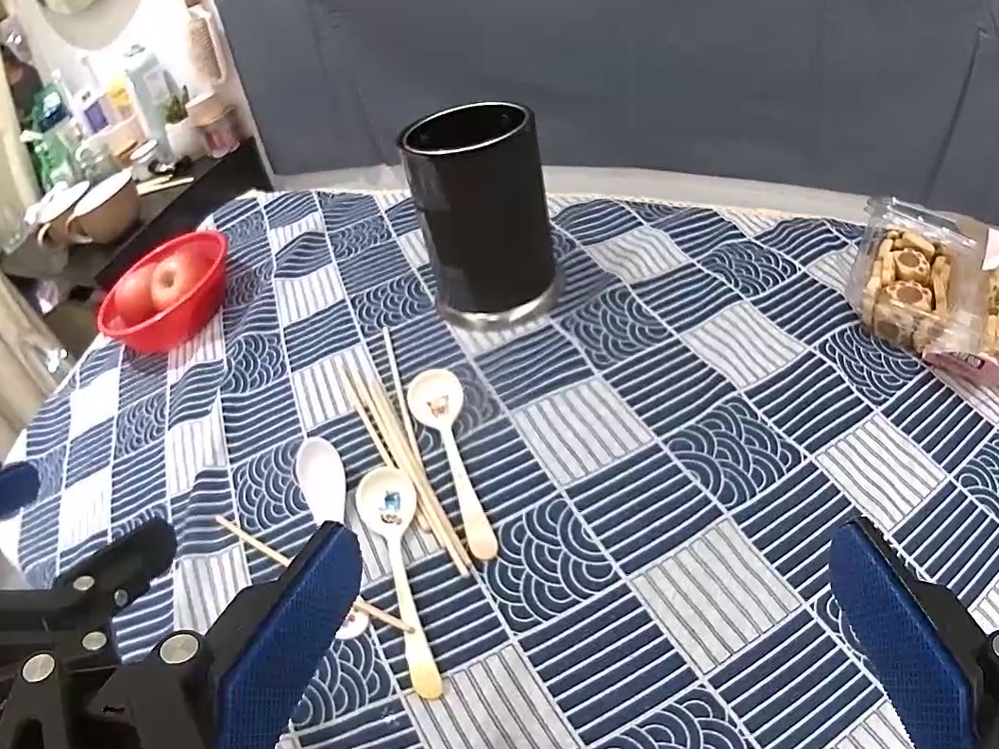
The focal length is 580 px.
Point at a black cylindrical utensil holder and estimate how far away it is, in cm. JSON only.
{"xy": [471, 159], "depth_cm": 38.6}
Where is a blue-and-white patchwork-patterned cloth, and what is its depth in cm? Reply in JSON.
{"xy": [660, 721], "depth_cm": 26.0}
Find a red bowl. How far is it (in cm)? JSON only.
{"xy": [193, 312], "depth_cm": 49.2}
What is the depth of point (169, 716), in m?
0.049
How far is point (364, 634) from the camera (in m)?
0.304
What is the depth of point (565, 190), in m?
0.677
